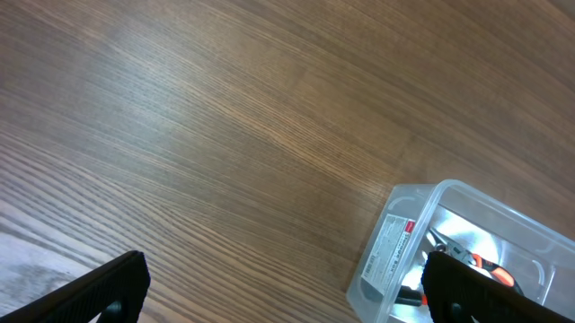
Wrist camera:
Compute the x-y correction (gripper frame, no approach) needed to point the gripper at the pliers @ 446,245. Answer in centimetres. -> Shift 21.2 cm to the right and 19.8 cm down.
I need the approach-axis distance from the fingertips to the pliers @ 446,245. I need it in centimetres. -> Something like 23.0 cm.
